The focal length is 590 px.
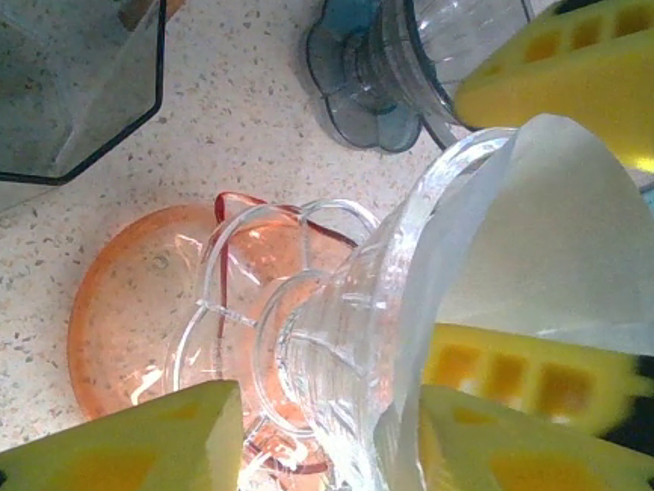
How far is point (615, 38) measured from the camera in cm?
13.9

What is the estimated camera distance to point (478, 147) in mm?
117

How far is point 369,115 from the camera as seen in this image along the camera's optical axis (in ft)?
1.044

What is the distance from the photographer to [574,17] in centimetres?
14.9

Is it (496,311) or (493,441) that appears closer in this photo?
(493,441)

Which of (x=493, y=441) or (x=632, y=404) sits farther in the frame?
(x=632, y=404)

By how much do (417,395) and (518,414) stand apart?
0.051ft

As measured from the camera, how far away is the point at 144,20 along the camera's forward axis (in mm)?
155

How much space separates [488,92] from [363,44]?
0.492ft

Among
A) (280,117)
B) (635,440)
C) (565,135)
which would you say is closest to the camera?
(635,440)

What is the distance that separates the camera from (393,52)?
0.261 meters

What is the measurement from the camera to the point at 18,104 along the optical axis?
21.2 centimetres

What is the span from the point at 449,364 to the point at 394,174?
0.230 meters

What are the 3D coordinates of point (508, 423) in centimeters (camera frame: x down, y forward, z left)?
(2.3, 7.7, -2.3)

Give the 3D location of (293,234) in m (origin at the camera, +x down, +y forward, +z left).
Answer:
(-0.003, 0.183, 0.010)

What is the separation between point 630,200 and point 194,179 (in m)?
0.177

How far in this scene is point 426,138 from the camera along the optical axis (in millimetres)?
366
